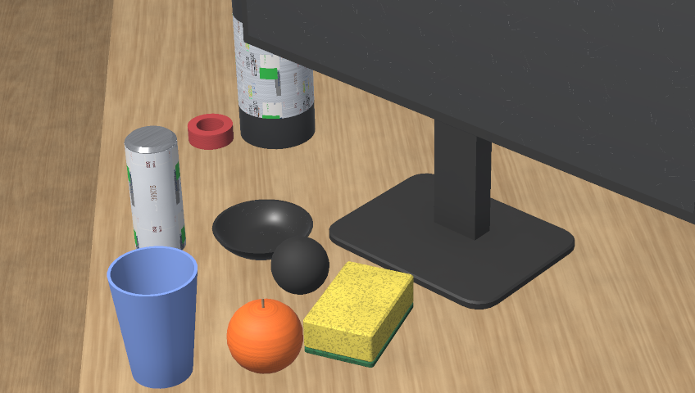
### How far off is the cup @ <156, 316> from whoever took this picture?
151 cm

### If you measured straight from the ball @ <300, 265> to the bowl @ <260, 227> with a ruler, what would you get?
15 cm

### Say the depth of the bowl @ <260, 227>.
179 cm

